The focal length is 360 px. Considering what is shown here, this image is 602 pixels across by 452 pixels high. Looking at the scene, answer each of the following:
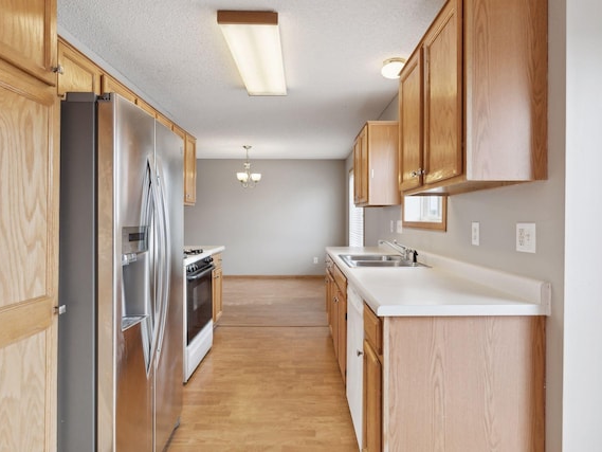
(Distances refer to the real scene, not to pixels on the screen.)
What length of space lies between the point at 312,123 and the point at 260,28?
2.56m

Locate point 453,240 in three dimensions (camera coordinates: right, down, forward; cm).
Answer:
(94, 9, 222)

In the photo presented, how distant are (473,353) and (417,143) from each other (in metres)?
1.04

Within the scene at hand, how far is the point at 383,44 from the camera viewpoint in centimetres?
249

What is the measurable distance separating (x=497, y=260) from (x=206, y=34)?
7.13 ft

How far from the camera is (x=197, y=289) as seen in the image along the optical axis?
3017mm

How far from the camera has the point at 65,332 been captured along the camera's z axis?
1430 mm

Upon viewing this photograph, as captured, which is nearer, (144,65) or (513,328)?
(513,328)

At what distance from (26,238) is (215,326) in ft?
10.4

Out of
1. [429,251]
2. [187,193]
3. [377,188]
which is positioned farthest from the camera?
[187,193]

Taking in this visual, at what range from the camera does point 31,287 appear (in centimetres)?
119

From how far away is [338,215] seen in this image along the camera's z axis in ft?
24.8

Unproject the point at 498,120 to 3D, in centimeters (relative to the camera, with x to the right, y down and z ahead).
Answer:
(72, -38, 132)

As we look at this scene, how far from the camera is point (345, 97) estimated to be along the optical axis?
12.0 feet

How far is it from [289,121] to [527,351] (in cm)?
384

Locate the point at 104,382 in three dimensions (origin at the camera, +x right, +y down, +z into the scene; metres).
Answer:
(-0.78, 0.62, 1.43)

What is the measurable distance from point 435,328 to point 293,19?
189 centimetres

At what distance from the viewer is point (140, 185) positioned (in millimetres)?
1571

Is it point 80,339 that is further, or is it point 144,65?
point 144,65

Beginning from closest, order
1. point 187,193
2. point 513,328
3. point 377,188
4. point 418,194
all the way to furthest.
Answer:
point 513,328, point 418,194, point 377,188, point 187,193

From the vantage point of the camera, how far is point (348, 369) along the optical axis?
2.23 metres

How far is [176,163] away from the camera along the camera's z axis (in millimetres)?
1999

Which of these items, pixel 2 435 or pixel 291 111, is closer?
pixel 2 435
